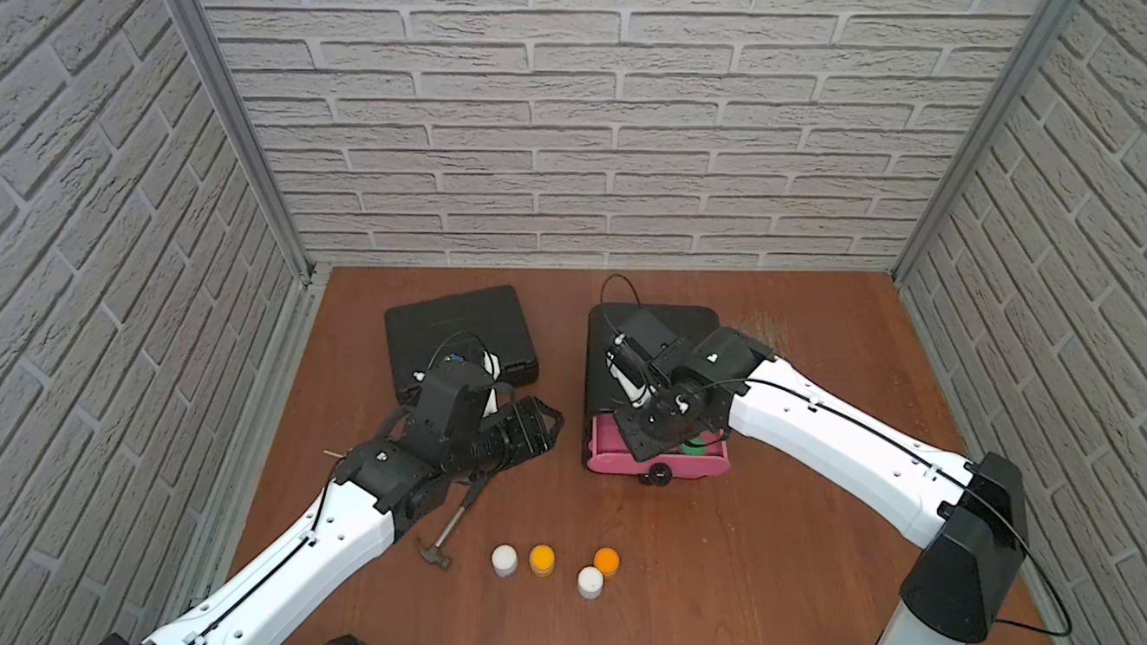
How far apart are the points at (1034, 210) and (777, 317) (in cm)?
41.4
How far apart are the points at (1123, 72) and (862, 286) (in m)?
0.520
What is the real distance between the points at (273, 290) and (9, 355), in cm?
57.2
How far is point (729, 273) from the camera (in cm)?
123.7
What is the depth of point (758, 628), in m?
0.826
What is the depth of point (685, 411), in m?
0.560
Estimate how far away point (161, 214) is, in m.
0.837
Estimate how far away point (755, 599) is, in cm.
84.4
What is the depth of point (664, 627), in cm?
82.6
